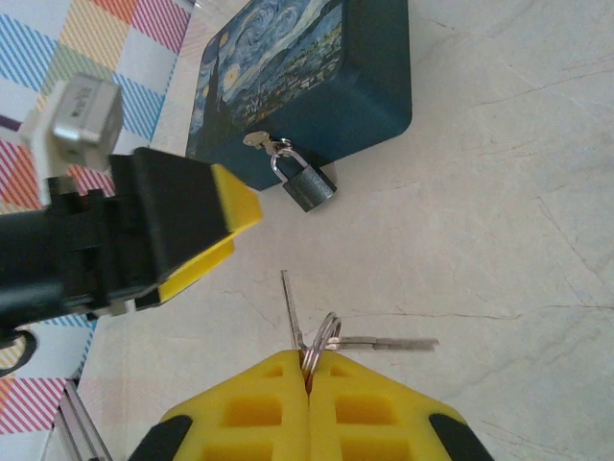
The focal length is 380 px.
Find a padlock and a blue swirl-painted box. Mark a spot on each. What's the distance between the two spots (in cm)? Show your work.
Padlock: pixel (310, 187), depth: about 27.5 cm
Blue swirl-painted box: pixel (312, 72), depth: about 21.5 cm
Offset in the image plane: about 5.9 cm
Depth offset = 27.5 - 21.5 = 6.0 cm
Straight-line distance = sqrt(offset in the image plane^2 + depth offset^2) = sqrt(5.9^2 + 6.0^2) = 8.4 cm
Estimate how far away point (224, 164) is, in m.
0.305
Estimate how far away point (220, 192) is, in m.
0.178
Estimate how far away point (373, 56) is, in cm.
21.9
